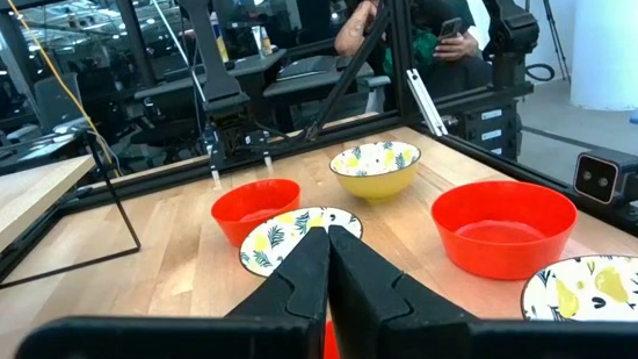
**Question:** For alignment with the patterned bowl @ x=593, y=288, is a rightward move of the end effector required?
**Answer:** yes

**Question:** For alignment with the red mini bowl @ x=505, y=221, is a rightward move of the end effector required?
**Answer:** yes

**Question:** How far forward of the tool tip is the red mini bowl @ x=505, y=221, along the tool axis?
**Answer:** Close to 0.259 meters.

**Question:** Is the patterned bowl @ x=593, y=288 beyond where the jaws end up after a 0.086 meters advance along their pointing direction?
**Answer:** yes

